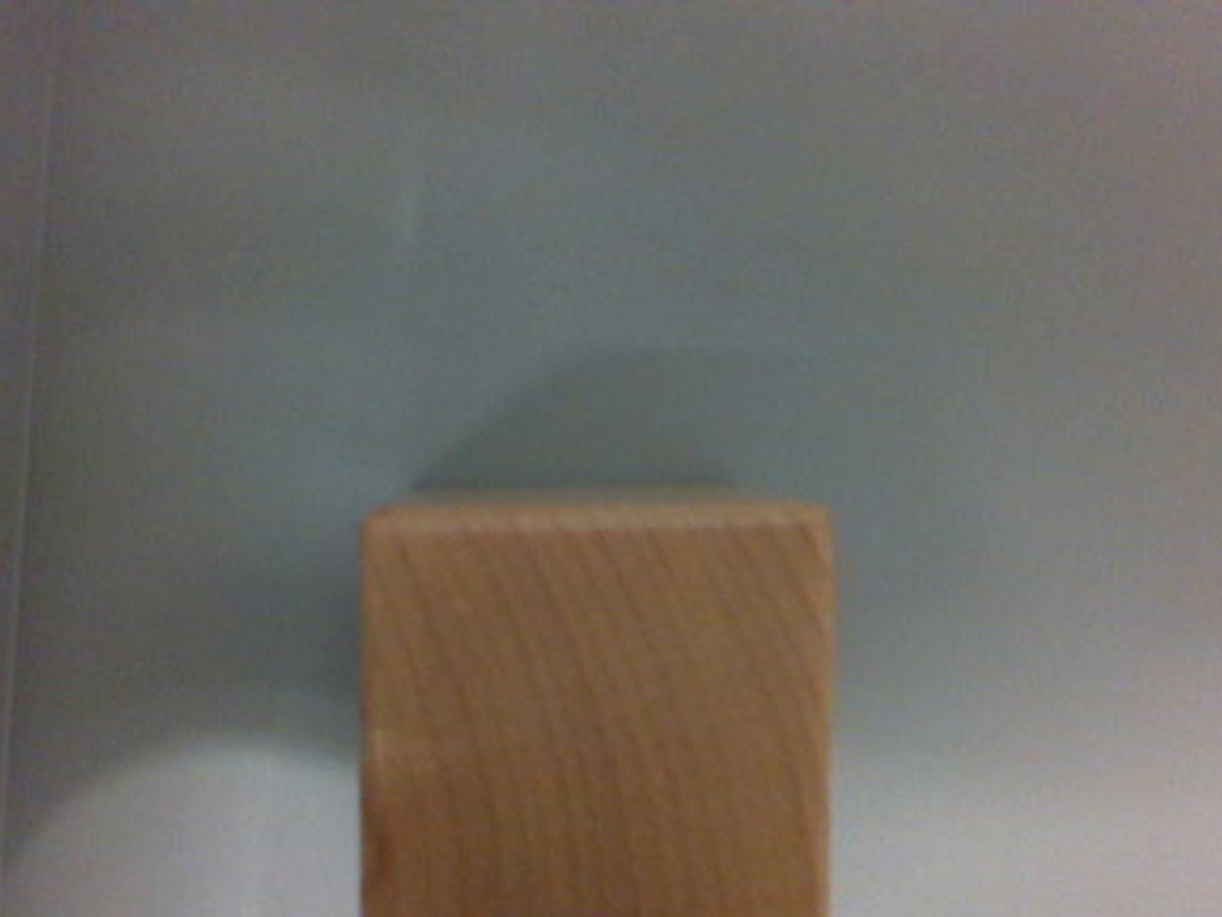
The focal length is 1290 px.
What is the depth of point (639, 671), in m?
0.116
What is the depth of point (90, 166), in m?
0.155
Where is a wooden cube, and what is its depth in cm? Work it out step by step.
Pixel: (597, 701)
Opposite edges: (363, 731), (828, 731)
Size in the image = 828 - 363 = 465 px
Physical size ~ 4.2 cm
Distance from the camera = focal length * physical size / size in the image = 1290 * 4.2 / 465 = 11.7 cm
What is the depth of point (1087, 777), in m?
0.170
